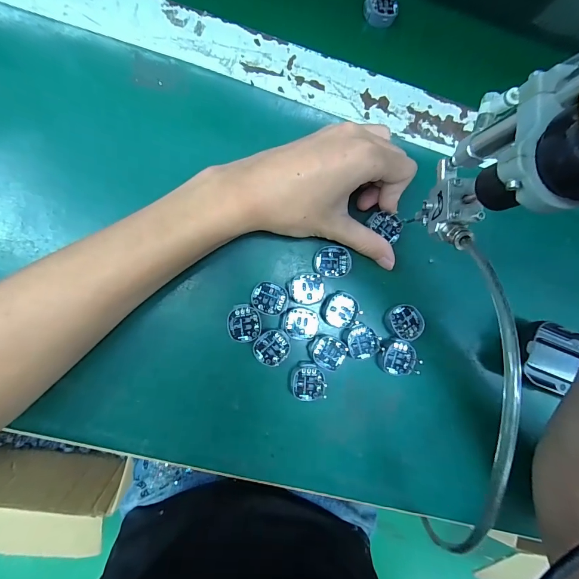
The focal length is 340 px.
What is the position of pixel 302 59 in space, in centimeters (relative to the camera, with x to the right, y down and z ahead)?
(1.1, -18.9, 26.9)

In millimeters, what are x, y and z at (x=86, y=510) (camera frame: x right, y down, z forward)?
(-417, 453, 705)

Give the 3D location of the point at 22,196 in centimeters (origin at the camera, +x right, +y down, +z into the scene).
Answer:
(-19.4, -6.8, 24.1)

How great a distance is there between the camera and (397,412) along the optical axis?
10.83 inches

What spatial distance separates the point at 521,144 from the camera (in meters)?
0.12

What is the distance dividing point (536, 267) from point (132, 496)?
20.45 inches

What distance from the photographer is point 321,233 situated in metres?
0.24

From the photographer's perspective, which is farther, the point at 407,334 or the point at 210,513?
the point at 210,513

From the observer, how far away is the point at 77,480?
818 millimetres

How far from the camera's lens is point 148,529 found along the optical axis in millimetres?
403

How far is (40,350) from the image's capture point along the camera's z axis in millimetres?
199

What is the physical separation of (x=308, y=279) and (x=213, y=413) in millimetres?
123

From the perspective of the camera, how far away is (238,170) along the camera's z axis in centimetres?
22.0

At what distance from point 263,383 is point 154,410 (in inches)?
3.20

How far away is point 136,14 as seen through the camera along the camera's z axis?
25.4 centimetres

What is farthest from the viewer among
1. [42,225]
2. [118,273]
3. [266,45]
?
[266,45]

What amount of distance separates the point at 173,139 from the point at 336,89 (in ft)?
0.46

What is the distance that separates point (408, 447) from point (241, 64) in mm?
335

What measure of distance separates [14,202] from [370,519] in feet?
1.73

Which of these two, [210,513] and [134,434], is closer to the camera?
[134,434]

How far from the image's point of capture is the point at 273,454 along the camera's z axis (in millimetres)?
264

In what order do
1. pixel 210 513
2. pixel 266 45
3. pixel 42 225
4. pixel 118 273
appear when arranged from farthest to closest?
pixel 210 513 > pixel 266 45 > pixel 42 225 > pixel 118 273

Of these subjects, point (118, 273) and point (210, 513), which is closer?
point (118, 273)
